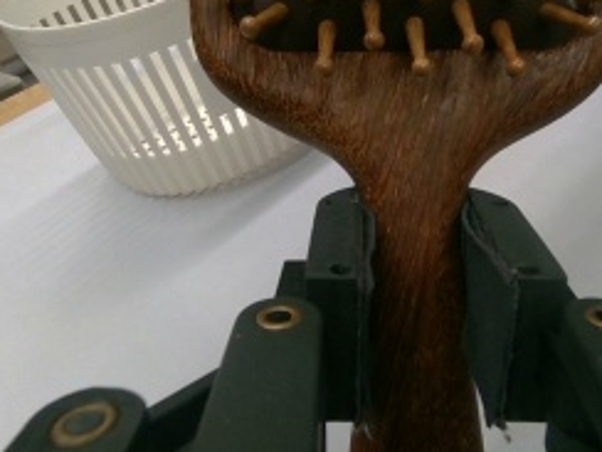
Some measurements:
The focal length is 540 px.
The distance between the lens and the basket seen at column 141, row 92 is 0.240 m.
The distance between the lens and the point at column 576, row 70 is 0.080 m.
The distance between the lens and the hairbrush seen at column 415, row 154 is 0.082 m.
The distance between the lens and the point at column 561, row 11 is 0.074 m.
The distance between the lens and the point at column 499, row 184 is 0.236 m.
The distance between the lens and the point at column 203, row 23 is 0.083 m.
